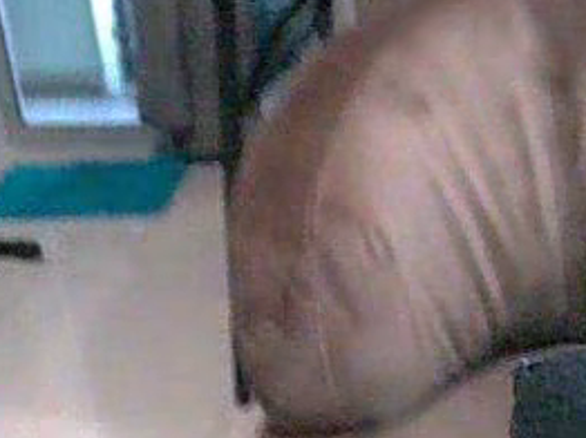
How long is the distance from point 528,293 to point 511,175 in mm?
112

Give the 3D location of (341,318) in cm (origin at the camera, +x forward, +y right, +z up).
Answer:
(74.4, 3.7, -8.1)

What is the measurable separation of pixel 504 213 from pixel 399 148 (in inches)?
4.81

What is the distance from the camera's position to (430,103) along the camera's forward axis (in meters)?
0.818

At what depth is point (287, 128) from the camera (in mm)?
793

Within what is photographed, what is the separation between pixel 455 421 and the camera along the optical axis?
2.577 feet

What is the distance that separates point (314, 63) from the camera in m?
0.854

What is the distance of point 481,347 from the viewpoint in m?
0.864

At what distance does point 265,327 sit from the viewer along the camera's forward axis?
0.740 meters

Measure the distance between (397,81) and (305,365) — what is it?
0.842 feet

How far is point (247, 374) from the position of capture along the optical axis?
0.766 metres

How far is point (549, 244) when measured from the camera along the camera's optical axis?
86.4cm

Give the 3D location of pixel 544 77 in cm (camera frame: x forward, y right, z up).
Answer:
(86.7, 21.8, 12.3)

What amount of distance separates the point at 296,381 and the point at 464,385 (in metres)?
0.178

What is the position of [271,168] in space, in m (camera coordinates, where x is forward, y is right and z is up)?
(0.774, -0.019, 0.040)

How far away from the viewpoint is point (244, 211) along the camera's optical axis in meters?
0.767
